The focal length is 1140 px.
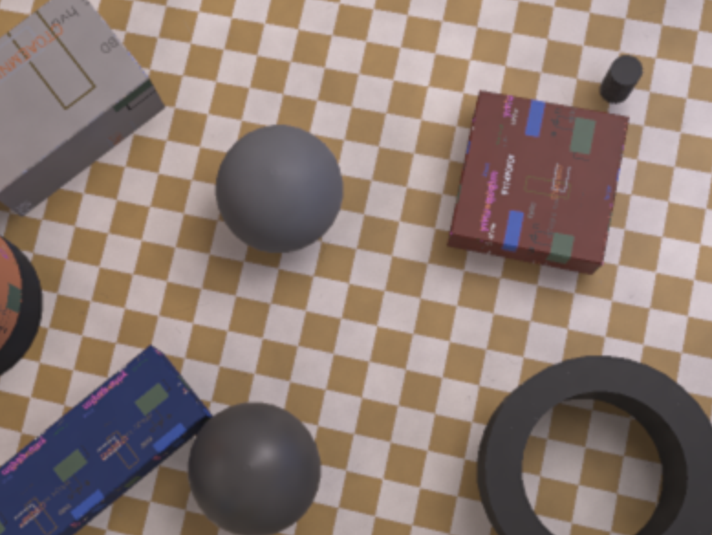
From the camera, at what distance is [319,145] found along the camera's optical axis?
0.577 m

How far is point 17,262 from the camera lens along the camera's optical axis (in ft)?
1.911

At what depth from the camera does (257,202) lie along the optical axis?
561 mm

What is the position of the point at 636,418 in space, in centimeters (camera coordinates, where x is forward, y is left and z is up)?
(59.8, -14.3, -7.7)

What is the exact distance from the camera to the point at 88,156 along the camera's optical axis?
618 millimetres

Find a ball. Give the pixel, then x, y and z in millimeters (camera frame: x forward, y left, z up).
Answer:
(279, 189), at (558, 38, 38)

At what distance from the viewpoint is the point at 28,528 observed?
1.825 ft

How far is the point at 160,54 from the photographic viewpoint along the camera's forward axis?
0.643 m

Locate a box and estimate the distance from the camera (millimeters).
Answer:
(19,515), 558 millimeters

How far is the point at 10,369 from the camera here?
609mm

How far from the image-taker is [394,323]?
611 millimetres

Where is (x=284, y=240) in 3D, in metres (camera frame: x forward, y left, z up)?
(0.573, 0.036, 0.013)

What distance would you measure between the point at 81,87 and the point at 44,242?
9.3 cm

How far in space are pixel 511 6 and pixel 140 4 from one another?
0.211 m
